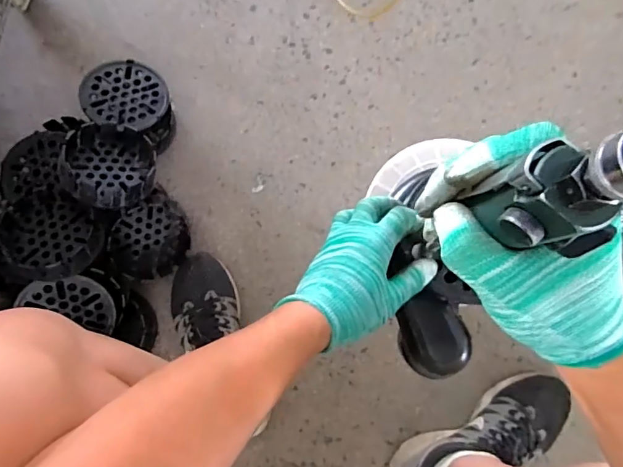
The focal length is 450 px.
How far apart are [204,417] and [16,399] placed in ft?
0.342

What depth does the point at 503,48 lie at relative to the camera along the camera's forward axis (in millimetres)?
793

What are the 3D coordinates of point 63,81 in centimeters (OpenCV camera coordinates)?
(-42.4, -26.0, 73.2)

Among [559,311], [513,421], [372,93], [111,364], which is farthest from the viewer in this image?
[372,93]

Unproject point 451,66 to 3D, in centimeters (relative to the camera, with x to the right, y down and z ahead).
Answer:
(23.6, -28.4, 77.8)

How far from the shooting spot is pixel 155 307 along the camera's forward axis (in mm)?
708

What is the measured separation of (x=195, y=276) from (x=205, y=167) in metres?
0.189

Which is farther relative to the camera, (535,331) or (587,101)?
(587,101)

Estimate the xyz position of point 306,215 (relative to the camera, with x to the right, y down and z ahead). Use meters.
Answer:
(-0.010, -0.030, 0.747)

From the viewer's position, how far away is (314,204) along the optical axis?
75.0 centimetres

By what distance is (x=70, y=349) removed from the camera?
287 millimetres

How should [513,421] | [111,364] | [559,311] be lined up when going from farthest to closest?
[513,421] → [111,364] → [559,311]

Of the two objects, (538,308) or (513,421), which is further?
(513,421)

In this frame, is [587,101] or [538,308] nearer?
[538,308]

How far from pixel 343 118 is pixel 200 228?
11.95 inches

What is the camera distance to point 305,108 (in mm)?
770

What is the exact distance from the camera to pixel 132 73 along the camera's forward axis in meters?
0.702

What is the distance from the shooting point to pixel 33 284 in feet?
1.909

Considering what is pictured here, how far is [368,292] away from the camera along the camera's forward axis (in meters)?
0.385

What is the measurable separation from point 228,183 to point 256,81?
18.8 centimetres

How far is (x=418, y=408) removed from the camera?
2.372ft

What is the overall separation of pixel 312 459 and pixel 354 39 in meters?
0.702

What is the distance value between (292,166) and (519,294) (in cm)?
55.3
